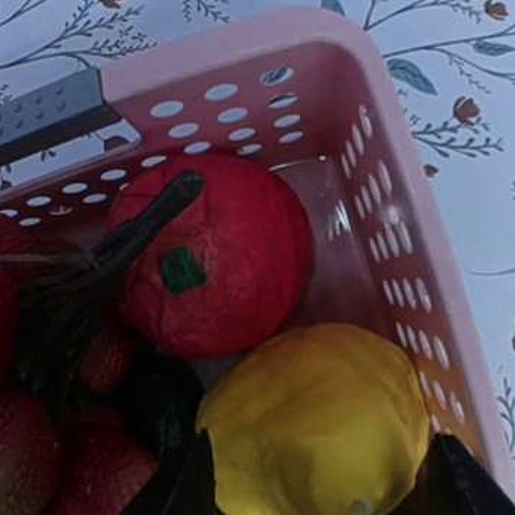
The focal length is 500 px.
> After trading the spots of the red fruit @ (221,277) and the lemon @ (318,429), which way would the red fruit @ (221,277) have moved in the picture, right or left?
right
> If a robot sorting these two by position mixed up its rule and ordered them left-to-right instead of right-to-left, which comes first, the red fruit @ (221,277) or the lemon?
the red fruit
